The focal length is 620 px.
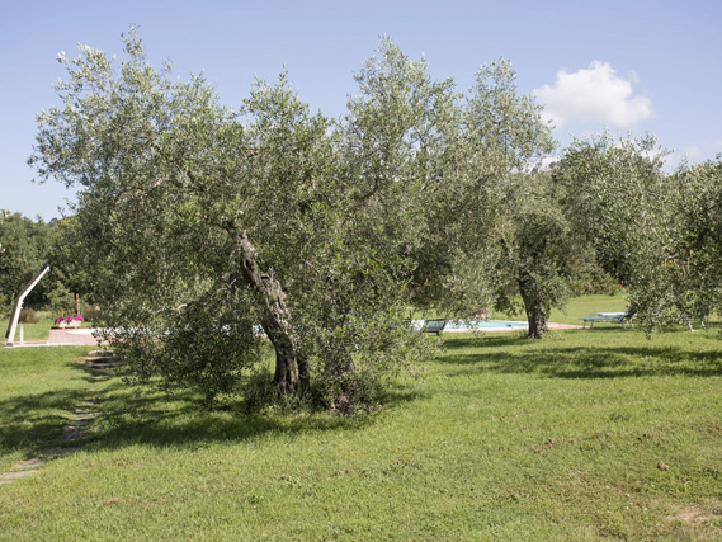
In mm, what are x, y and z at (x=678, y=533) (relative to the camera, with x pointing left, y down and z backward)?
(-3316, 2745, -6511)

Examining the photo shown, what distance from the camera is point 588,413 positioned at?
11.0 metres

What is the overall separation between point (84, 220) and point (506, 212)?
1114cm

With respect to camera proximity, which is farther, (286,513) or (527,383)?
(527,383)

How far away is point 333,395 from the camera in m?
12.3

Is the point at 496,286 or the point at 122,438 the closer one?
the point at 122,438

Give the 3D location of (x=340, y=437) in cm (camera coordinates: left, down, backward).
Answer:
(36, 294, -1097)

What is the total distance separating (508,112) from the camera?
18629mm

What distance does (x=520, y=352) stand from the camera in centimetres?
2095

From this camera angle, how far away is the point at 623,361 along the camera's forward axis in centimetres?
1704

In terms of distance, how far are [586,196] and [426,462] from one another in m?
13.3

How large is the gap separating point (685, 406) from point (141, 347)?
32.7 feet

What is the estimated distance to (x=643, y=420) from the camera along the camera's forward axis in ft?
33.2

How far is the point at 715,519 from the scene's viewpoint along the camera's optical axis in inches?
266

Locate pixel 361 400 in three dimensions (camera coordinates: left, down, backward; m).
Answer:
(0.00, 2.73, -13.07)

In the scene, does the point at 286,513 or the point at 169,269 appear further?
the point at 169,269

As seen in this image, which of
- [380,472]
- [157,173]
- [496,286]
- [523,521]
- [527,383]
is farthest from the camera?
[496,286]

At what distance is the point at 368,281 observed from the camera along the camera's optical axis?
11479 mm

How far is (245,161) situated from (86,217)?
10.6 feet

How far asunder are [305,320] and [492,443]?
3731 mm

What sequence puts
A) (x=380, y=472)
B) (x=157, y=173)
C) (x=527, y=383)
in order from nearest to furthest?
(x=380, y=472) < (x=157, y=173) < (x=527, y=383)

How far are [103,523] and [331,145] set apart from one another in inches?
307

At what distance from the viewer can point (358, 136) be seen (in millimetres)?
13141
